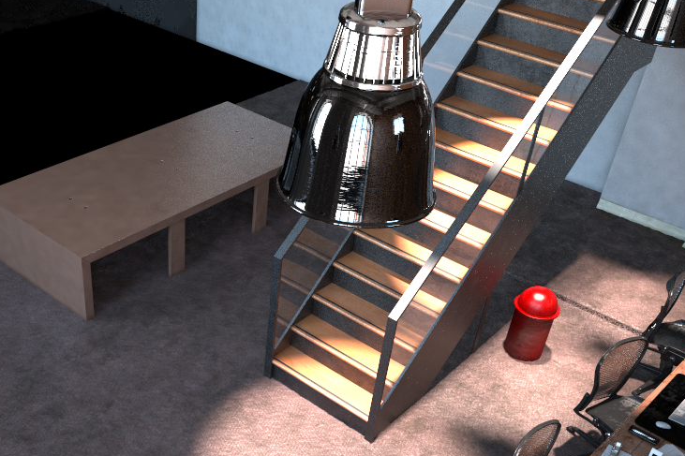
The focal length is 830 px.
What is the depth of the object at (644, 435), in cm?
604.7
